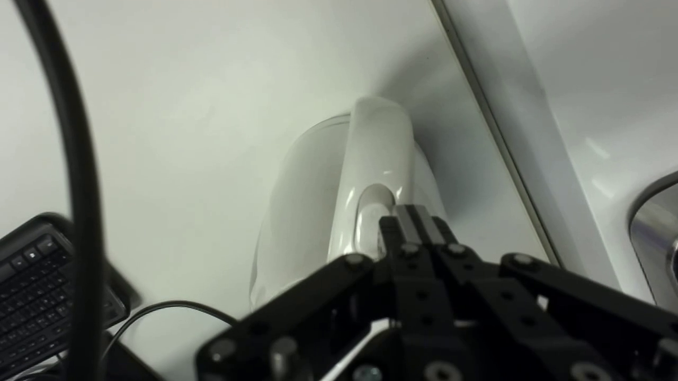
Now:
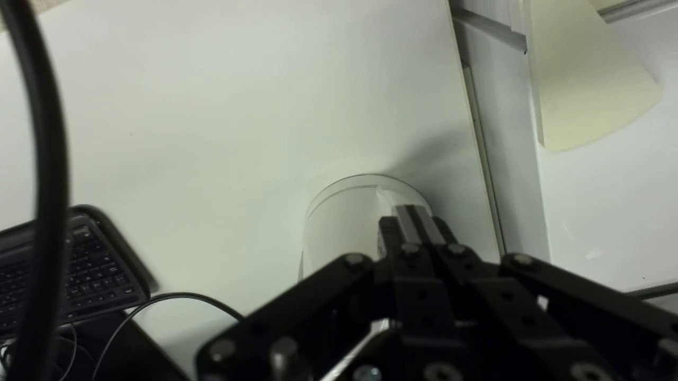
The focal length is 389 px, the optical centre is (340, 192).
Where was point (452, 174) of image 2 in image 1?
[437, 101]
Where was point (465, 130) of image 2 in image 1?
[441, 42]
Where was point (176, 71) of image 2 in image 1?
[108, 36]
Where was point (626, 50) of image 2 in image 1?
out of view
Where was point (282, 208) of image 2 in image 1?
[253, 179]
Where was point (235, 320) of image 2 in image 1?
[229, 326]
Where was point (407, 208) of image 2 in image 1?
on the gripper
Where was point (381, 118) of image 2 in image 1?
[339, 46]
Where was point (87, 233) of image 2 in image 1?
[49, 242]
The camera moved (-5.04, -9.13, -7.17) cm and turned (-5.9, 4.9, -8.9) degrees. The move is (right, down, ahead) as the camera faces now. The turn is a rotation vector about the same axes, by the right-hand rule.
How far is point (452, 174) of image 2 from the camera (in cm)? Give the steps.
In image 1: (437, 101)
Lens distortion: small
Without the rotation = (437, 101) rotated by (5.9, -4.9, 8.9) degrees = (421, 74)
Disparity in y = 74 − 174 = -100 px
Pixels from centre = 74 − 192 = -118 px
Depth = (focal length × move down − pixels from centre × move ahead) ÷ disparity = (389 × (-9.13) − (-118) × (-7.17)) ÷ (-100) = (-3551.57 − 846.06) ÷ (-100) = -4397.63 ÷ (-100) = 44.0 cm
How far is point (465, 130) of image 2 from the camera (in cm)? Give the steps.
In image 1: (441, 42)
Lens distortion: small
Without the rotation = (441, 42) rotated by (5.9, -4.9, 8.9) degrees = (435, 14)
Disparity in y = 14 − 130 = -116 px
Pixels from centre = 14 − 192 = -178 px
Depth = (focal length × move down − pixels from centre × move ahead) ÷ disparity = (389 × (-9.13) − (-178) × (-7.17)) ÷ (-116) = (-3551.57 − 1276.26) ÷ (-116) = -4827.83 ÷ (-116) = 41.6 cm
